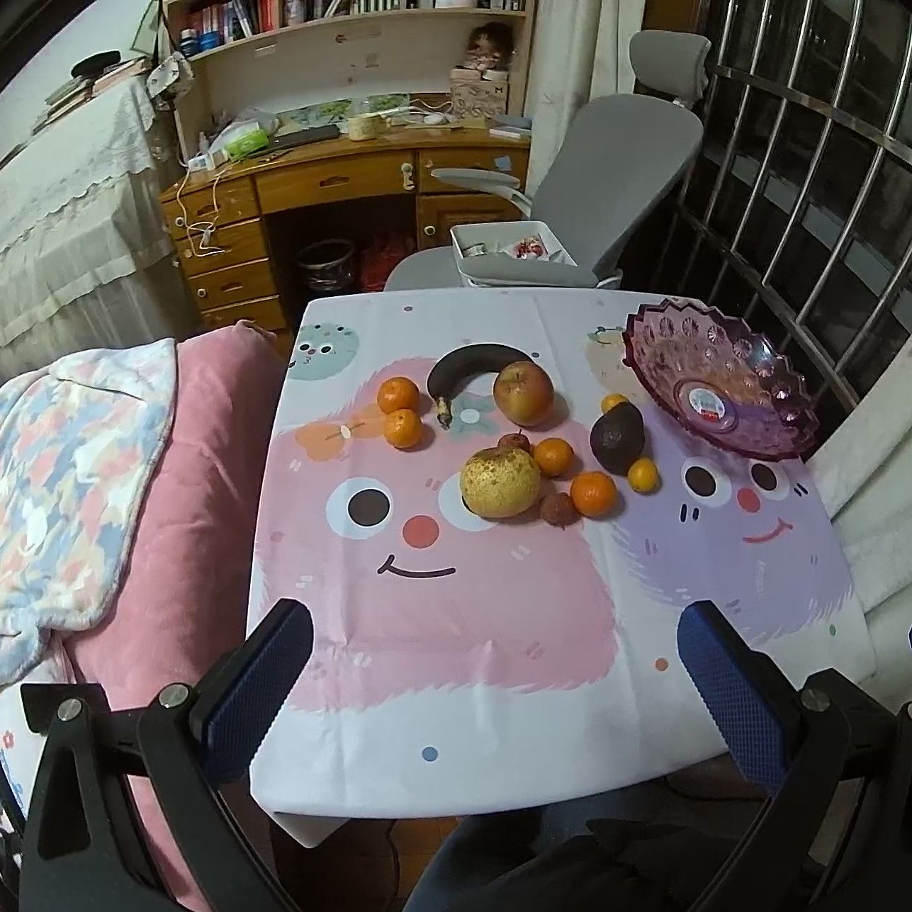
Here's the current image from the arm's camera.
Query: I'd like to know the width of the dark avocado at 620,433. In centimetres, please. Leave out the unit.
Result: 6
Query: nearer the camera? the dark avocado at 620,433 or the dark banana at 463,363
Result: dark avocado
